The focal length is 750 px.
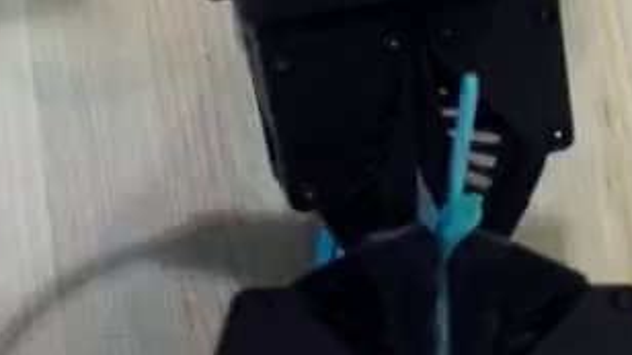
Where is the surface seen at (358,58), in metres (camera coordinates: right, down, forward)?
(0.011, -0.031, 0.197)

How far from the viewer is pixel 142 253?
31.5 centimetres

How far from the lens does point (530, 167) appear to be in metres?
0.215

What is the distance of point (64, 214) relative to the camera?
315 mm

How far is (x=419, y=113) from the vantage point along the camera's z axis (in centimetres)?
21.0

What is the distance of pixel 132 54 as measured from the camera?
31.9 cm

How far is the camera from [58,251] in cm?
31.4

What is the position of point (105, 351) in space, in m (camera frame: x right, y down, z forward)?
(-0.082, 0.069, 0.313)

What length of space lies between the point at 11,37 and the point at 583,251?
25.2 cm

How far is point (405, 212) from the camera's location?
0.214 meters

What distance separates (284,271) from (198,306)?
37 mm

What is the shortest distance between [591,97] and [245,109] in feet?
0.499

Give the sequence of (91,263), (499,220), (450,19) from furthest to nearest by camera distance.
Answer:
(91,263) > (499,220) > (450,19)

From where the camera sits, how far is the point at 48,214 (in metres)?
0.315

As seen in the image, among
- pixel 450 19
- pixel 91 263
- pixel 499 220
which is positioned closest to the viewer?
pixel 450 19

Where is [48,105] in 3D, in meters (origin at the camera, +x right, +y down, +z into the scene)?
(-0.104, -0.028, 0.317)

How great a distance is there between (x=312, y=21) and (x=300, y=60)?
0.034ft

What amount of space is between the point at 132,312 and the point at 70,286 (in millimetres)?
26

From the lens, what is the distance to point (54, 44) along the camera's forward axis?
318 millimetres

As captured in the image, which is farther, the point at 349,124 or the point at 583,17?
the point at 583,17

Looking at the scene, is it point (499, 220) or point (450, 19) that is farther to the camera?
point (499, 220)

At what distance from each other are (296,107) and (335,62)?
0.051 ft

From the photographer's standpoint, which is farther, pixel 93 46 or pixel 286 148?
pixel 93 46
